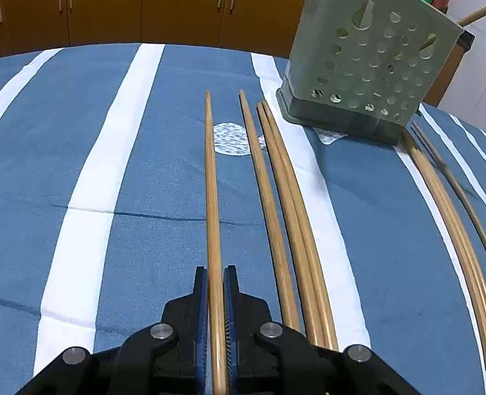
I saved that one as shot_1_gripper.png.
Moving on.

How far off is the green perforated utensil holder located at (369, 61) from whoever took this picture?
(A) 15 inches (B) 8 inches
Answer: B
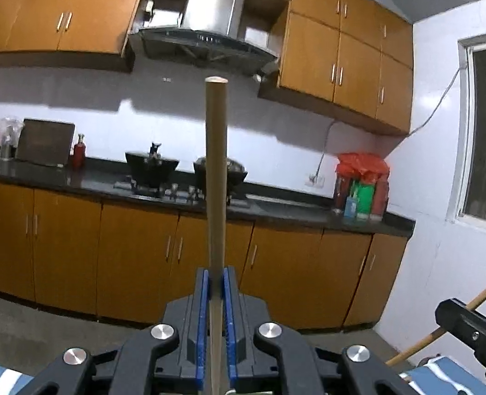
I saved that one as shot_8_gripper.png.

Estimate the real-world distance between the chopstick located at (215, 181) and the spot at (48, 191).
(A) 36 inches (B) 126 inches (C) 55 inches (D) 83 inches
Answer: C
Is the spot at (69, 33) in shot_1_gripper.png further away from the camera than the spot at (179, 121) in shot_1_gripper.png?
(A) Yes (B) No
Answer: A
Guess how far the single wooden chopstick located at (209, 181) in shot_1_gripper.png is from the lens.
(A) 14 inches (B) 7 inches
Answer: B
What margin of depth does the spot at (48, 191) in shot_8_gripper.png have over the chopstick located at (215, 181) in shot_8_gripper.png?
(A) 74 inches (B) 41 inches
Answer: B
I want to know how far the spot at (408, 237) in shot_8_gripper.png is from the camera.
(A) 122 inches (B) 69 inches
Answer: B
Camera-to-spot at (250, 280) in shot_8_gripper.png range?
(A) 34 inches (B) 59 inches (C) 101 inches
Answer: B
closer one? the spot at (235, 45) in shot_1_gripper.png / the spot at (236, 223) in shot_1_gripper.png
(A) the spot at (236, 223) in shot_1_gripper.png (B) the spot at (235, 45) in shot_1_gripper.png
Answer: A
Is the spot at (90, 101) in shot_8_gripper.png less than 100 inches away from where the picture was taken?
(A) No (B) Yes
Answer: B
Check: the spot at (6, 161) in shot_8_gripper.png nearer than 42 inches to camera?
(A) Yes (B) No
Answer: B
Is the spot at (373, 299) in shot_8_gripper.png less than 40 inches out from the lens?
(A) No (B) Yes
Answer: A
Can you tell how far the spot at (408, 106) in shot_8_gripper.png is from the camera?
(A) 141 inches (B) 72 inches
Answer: B
